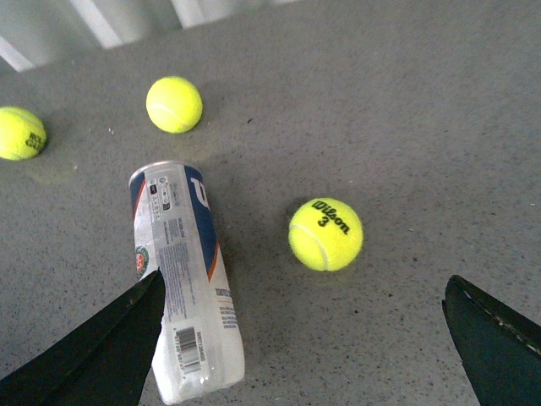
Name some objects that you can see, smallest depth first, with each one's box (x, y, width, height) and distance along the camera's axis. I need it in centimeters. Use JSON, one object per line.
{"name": "yellow tennis ball", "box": [289, 198, 74, 73], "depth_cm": 28.4}
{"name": "yellow tennis ball", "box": [146, 76, 57, 58], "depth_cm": 40.3}
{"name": "yellow tennis ball", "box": [0, 107, 46, 54], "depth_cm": 43.4}

